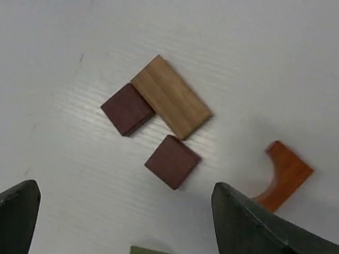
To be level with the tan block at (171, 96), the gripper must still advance 0.116 metres.
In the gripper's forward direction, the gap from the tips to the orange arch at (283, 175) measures 0.054 metres.
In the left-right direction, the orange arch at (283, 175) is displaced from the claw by 0.098 metres to the right.
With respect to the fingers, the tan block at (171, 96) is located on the right.
